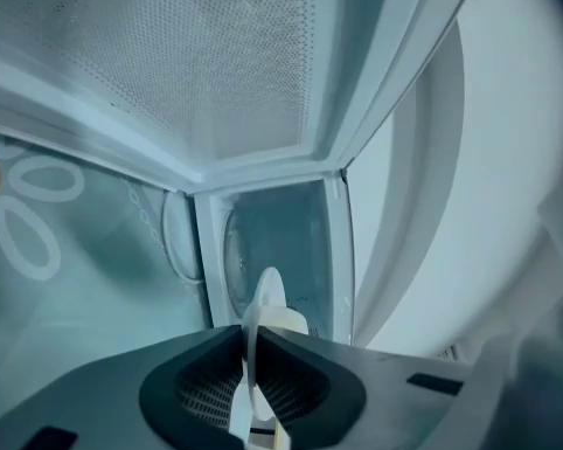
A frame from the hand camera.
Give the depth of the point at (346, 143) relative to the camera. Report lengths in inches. Roughly 6.8 in from the viewpoint.
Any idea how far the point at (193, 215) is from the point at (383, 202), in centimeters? Approximately 69.6 cm.
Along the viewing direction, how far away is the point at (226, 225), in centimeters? Maybe 32.0 cm.
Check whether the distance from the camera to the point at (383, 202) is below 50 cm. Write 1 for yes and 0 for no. 0
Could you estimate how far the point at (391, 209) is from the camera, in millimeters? Somewhere near 708 mm.
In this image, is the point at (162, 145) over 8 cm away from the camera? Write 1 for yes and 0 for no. 1
